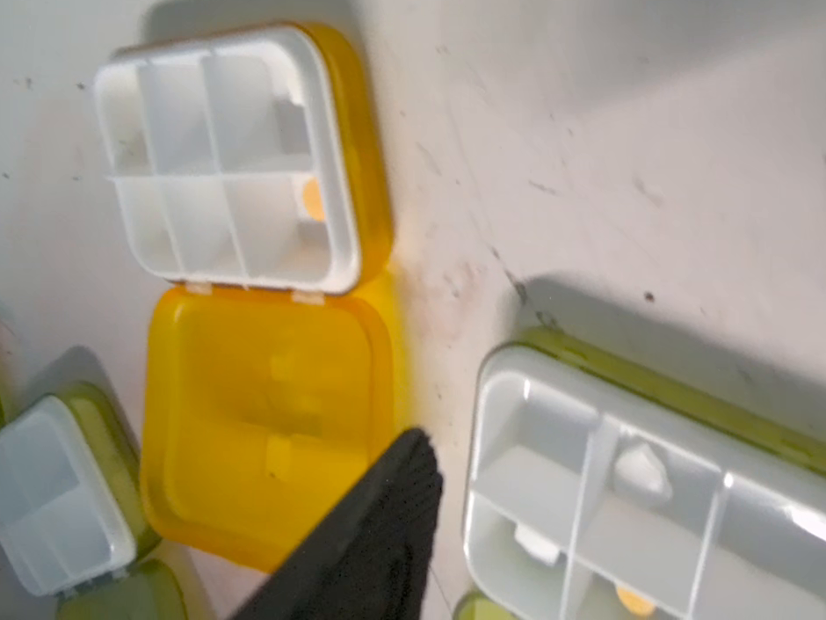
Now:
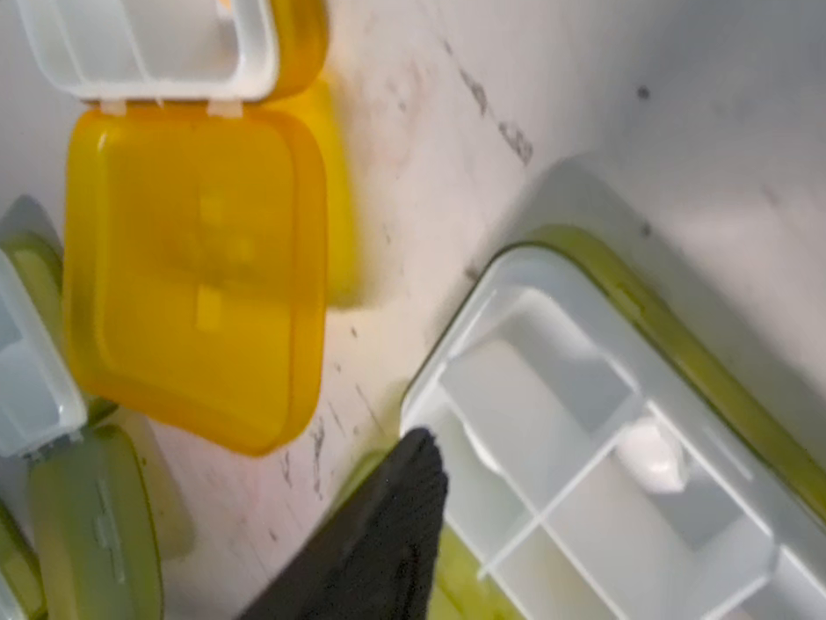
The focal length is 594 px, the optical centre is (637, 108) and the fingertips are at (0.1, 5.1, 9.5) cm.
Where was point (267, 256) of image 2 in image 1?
[332, 409]
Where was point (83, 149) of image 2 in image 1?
[163, 319]
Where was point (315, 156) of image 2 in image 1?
[382, 332]
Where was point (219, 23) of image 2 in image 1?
[299, 224]
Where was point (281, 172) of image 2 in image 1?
[352, 345]
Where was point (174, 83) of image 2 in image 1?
[267, 279]
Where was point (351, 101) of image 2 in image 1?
[410, 287]
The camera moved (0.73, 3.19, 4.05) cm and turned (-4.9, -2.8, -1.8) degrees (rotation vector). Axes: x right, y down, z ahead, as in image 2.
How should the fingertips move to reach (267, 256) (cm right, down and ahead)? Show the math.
Same point in image 1: (332, 409)
Lens distortion: small
Without the rotation = (332, 409) rotated by (4.9, 2.8, 1.8) degrees = (370, 333)
Parallax in x = 370 − 267 = 103 px
Pixels from centre = 370 − 637 = -267 px
Depth = (focal length × move right − pixels from centre × move ahead) / parallax = (594 × 0.73 − (-267) × 4.05) / 103 = (433.62 − (-1081.35)) / 103 = 1514.97 / 103 = 14.7 cm
Right of the camera ≈ -9.2 cm
Down from the camera ≈ 3.4 cm
From the fingertips = (right, down, depth) − fingertips = (-9.2, 3.4, 14.7) − (0.1, 5.1, 9.5) = (-9.3, -1.7, 5.2) cm
Between the fingers? no
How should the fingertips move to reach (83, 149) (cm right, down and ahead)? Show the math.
Same point in image 1: (163, 319)
Lens distortion: small
Without the rotation = (163, 319) rotated by (4.9, 2.8, 1.8) degrees = (214, 243)
Parallax in x = 214 − 83 = 131 px
Pixels from centre = 214 − 637 = -423 px
Depth = (focal length × move right − pixels from centre × move ahead) / parallax = (594 × 0.73 − (-423) × 4.05) / 131 = (433.62 − (-1713.15)) / 131 = 2146.77 / 131 = 16.4 cm
Right of the camera ≈ -15.4 cm
Down from the camera ≈ 1.0 cm
From the fingertips = (right, down, depth) − fingertips = (-15.4, 1.0, 16.4) − (0.1, 5.1, 9.5) = (-15.5, -4.1, 6.9) cm
Between the fingers? no
